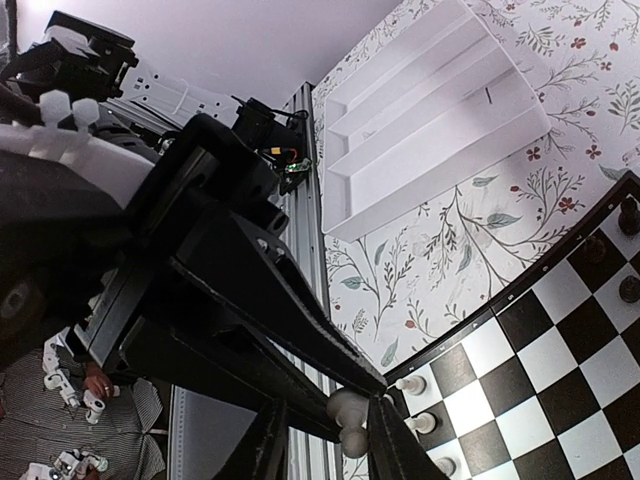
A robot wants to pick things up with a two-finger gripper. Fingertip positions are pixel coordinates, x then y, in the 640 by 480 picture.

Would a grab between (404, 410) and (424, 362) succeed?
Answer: Yes

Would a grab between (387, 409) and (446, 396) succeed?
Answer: No

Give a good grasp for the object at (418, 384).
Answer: [[411, 354], [416, 416]]

